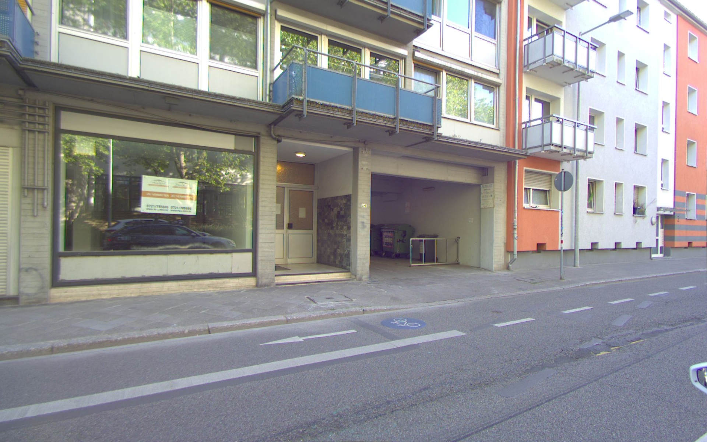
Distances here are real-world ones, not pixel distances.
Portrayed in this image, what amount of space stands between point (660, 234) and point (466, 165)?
14.3 m

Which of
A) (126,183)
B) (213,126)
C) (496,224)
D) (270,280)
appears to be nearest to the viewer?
(213,126)

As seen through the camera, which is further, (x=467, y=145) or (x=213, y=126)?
(x=467, y=145)

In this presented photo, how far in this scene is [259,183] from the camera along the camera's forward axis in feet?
26.7

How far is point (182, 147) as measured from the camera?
7.69 metres

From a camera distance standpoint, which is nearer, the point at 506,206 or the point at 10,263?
the point at 10,263

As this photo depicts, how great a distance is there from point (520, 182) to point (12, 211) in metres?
13.2

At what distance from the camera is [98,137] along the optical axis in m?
7.01

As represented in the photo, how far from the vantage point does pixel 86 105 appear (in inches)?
259

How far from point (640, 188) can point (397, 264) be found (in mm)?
13450

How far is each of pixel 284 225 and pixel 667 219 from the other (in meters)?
19.9

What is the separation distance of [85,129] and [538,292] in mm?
10051

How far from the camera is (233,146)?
7.98 metres

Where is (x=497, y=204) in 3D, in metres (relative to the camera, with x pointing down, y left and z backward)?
(-0.63, -4.76, -12.22)

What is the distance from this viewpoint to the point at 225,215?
429 inches

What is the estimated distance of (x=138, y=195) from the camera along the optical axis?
23.0ft

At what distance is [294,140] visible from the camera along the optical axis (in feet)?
29.2

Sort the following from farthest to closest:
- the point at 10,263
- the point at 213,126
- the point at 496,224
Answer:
the point at 496,224 → the point at 213,126 → the point at 10,263

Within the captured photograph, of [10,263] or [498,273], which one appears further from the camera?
[498,273]

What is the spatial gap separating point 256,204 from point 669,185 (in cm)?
2136

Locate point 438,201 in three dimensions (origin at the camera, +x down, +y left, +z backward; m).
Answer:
(-0.85, -3.27, -14.53)

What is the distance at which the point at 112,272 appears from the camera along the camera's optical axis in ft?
22.6

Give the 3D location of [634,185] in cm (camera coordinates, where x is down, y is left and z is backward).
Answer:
(-177, -1330, -1736)
